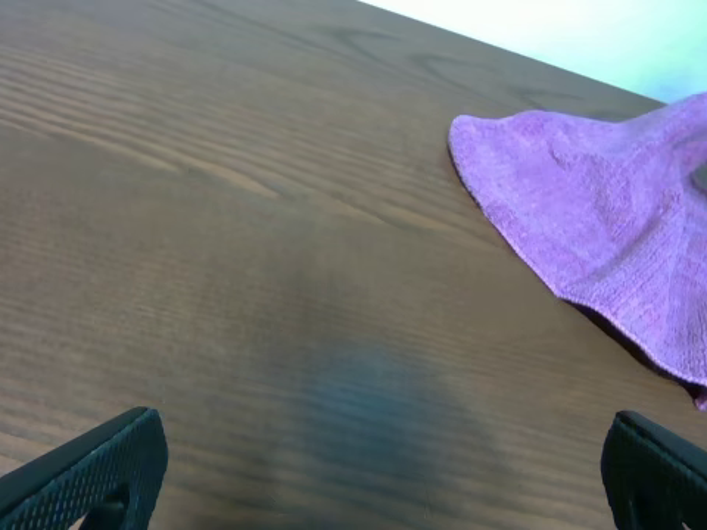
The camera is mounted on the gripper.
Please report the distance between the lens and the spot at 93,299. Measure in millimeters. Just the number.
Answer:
235
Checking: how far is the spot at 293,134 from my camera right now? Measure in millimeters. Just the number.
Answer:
355
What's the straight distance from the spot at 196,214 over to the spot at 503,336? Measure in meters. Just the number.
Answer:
0.195
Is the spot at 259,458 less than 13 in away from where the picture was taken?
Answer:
Yes.
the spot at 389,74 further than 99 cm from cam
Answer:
No.
